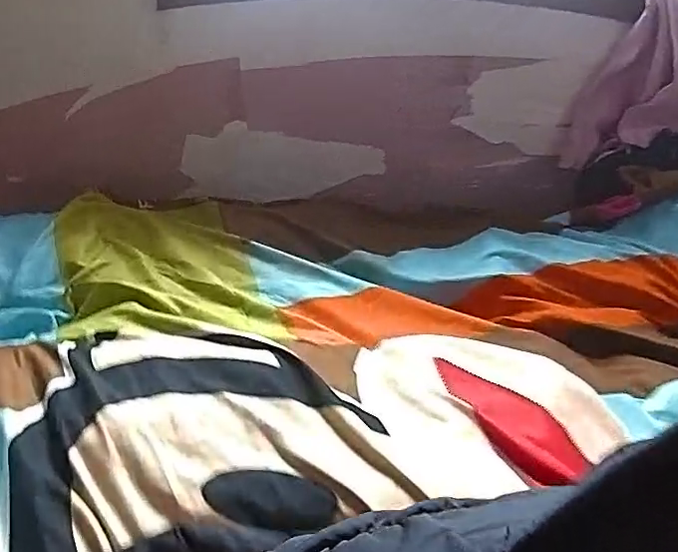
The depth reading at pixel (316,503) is forty-five centimetres.
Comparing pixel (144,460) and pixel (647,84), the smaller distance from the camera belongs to pixel (144,460).
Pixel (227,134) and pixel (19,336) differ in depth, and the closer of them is pixel (19,336).
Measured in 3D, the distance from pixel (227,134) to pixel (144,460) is seventy-five centimetres.
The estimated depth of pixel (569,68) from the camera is one hundred thirteen centimetres.
